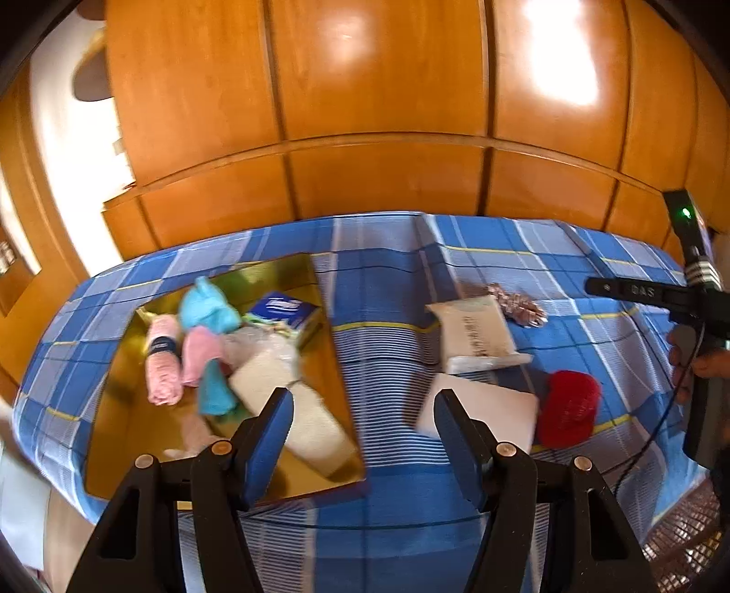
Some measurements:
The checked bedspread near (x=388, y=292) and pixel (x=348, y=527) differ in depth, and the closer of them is pixel (x=348, y=527).
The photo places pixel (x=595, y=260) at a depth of 38.3 centimetres.
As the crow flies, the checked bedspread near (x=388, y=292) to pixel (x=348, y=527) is 26.2 centimetres.
